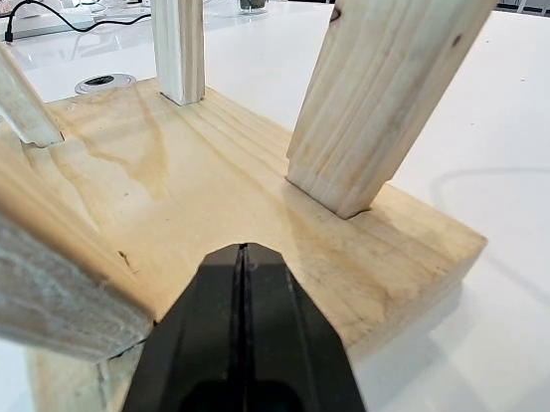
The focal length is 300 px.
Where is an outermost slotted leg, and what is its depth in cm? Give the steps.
Location: (403, 32)
Endpoints: (326, 36), (438, 102)
Size in pixels = sqrt((438 - 326)**2 + (102 - 36)**2) = 130 px
Real size ~ 4.3 cm
Distance from the camera = focal length * real size / size in pixels = 300 * 4.3 / 130 = 9.9 cm
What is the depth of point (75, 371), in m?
0.086
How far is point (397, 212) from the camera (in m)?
0.124
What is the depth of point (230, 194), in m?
0.141
